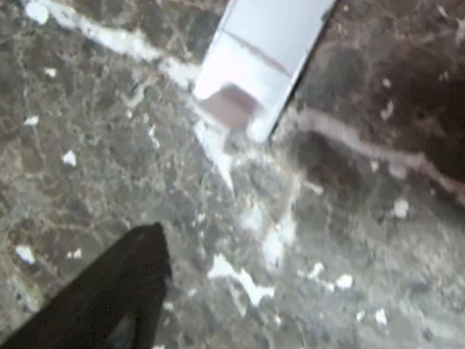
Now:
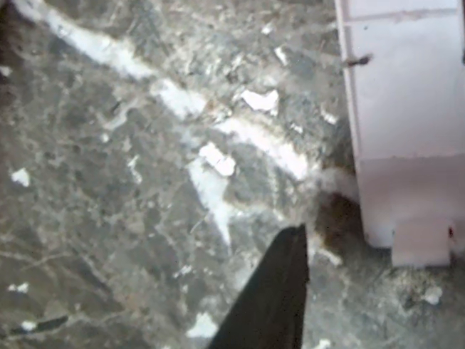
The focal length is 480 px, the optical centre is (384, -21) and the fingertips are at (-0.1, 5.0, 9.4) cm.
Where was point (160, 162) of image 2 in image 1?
[172, 127]
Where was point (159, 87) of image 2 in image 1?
[166, 65]
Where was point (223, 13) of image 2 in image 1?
out of view
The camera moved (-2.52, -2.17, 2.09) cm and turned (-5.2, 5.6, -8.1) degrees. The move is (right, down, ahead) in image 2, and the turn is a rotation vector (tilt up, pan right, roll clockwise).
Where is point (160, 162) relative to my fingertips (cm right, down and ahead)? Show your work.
Match in image 1: (172, 127)
Lens distortion: small
With the camera's turn undone = (172, 127) rotated by (5.2, -5.6, 8.1) degrees = (102, 52)
Parallax in y = 52 − 162 = -110 px
Pixels from centre = 52 − (-21) = 73 px
Depth = (focal length × move down − pixels from centre × move ahead) / parallax = (480 × (-2.17) − 73 × 2.09) / (-110) = (-1041.6 − 152.57) / (-110) = -1194.17 / (-110) = 10.9 cm
Right of the camera ≈ -5.0 cm
Down from the camera ≈ 3.8 cm
Offset = (right, down, depth) − fingertips = (-5.0, 3.8, 10.9) − (-0.1, 5.0, 9.4) = (-4.9, -1.2, 1.5) cm
Between the fingers? no
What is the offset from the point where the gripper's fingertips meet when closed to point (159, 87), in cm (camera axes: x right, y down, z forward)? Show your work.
Match in image 1: (166, 65)
Lens distortion: small
With the camera's turn undone = (166, 65) rotated by (5.2, -5.6, 8.1) degrees = (102, -12)
Parallax in y = -12 − 87 = -99 px
Pixels from centre = -12 − (-21) = 9 px
Depth = (focal length × move down − pixels from centre × move ahead) / parallax = (480 × (-2.17) − 9 × 2.09) / (-99) = (-1041.6 − 18.81) / (-99) = -1060.41 / (-99) = 10.7 cm
Right of the camera ≈ -5.0 cm
Down from the camera ≈ 2.2 cm
Offset = (right, down, depth) − fingertips = (-5.0, 2.2, 10.7) − (-0.1, 5.0, 9.4) = (-4.9, -2.8, 1.3) cm
Between the fingers? no
